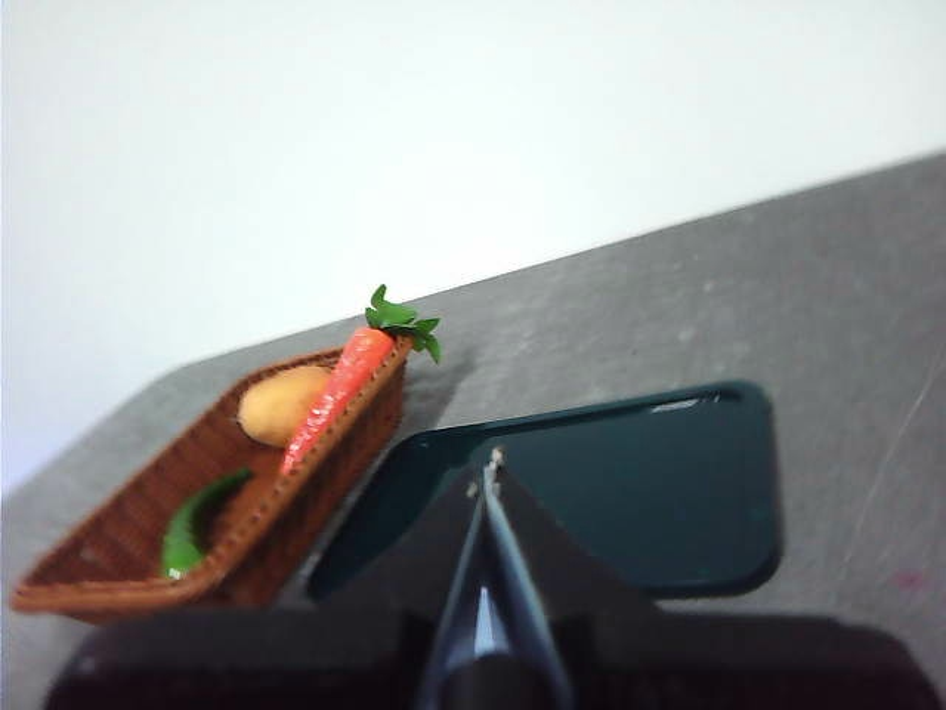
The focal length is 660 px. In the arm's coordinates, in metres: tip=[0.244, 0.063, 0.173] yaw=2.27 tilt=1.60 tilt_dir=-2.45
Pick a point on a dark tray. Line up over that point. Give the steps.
Dark tray: pixel (667, 474)
Spot straight below the gripper: below the image
Gap right in the image ≈ 0.054 m
Gap up in the image ≈ 0.200 m
Image right, in the arm's axes = (cos(yaw), sin(yaw)) = (cos(2.27), sin(2.27)) = (-0.644, 0.765)
Image up, in the arm's axes = (-sin(yaw), cos(yaw)) = (-0.765, -0.644)
Move = gap right · image right + gap up · image up = 0.054 · (-0.644, 0.765) + 0.200 · (-0.765, -0.644) = (-0.188, -0.087) m
New position = tip + move = (0.244, 0.063) + (-0.188, -0.087) = (0.056, -0.024) m
Distance to move = √((-0.188)² + (-0.087)²) = 0.207 m
Lined up before moving (within 0.02 m)? 0.207 ≥ 0.02, so no
